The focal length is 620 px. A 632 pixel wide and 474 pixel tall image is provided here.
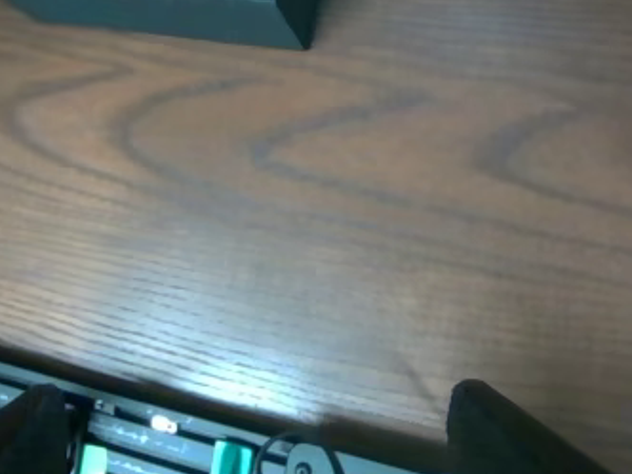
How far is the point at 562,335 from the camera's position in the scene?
0.347 metres

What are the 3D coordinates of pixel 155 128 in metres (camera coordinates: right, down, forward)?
(-0.107, -0.072, 0.397)

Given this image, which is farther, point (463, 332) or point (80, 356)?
point (80, 356)

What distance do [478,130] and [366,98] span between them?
67 mm

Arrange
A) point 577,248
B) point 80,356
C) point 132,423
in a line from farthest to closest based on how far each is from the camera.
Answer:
point 80,356 → point 132,423 → point 577,248

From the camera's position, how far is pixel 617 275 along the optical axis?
1.126 feet

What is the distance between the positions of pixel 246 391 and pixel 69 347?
125 millimetres

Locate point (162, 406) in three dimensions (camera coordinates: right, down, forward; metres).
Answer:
(-0.093, 0.102, 0.371)

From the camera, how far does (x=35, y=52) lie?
418mm

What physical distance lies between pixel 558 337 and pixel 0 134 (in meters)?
0.383

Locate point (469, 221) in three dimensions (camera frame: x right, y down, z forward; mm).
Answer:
(85, -9, 358)

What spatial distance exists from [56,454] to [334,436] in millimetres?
292

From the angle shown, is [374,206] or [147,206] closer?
[374,206]

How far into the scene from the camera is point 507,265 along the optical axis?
353 mm

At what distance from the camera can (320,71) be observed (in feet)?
1.241

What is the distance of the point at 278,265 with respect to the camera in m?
0.377

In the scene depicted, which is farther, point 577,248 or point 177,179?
point 177,179

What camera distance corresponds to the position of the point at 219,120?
0.389m

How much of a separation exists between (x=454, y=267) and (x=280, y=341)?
4.31 inches

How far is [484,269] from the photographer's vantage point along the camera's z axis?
356 millimetres

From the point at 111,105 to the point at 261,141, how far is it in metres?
0.111

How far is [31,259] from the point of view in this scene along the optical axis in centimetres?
40.9

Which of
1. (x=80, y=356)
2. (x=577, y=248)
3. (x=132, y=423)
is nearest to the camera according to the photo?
(x=577, y=248)
